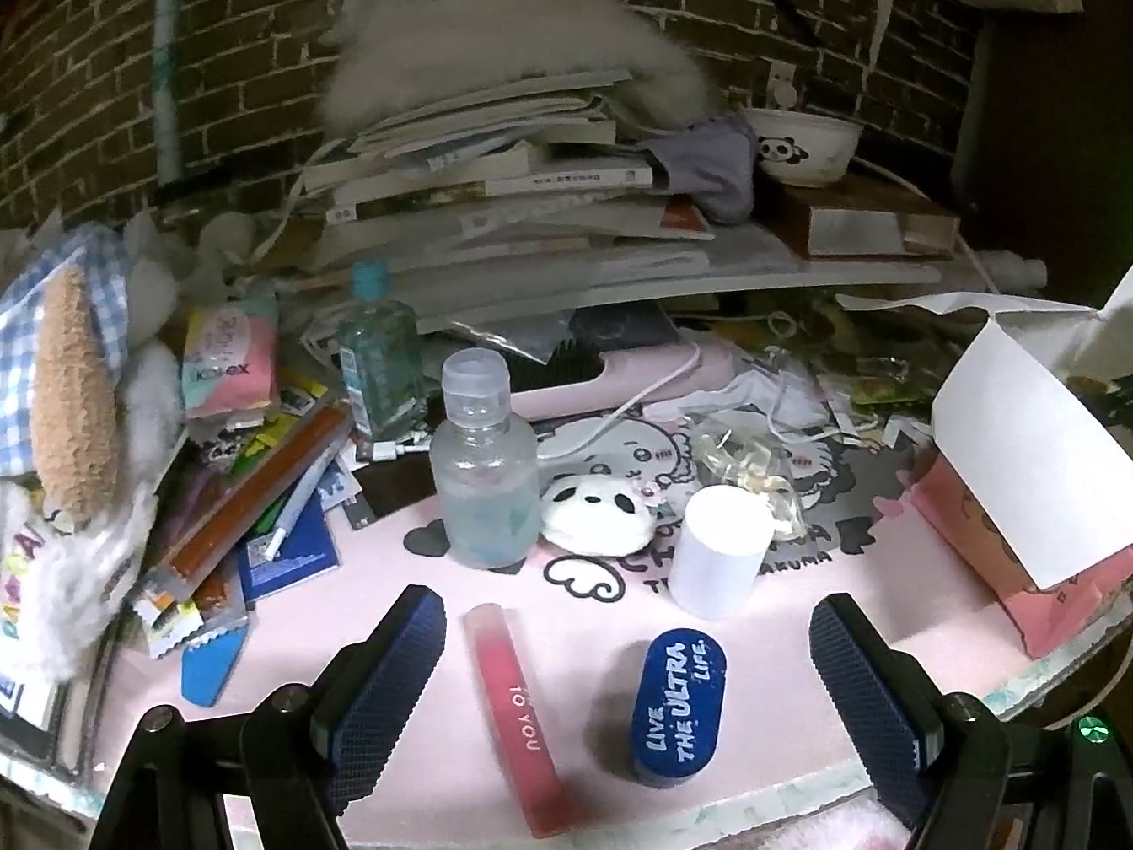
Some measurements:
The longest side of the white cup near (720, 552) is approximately 0.063 m.
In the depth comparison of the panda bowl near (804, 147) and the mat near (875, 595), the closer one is the mat.
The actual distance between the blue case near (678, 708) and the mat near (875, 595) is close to 0.139 m.
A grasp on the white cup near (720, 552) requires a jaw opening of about 0.038 m.
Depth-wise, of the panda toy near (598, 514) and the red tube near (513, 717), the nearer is the red tube.
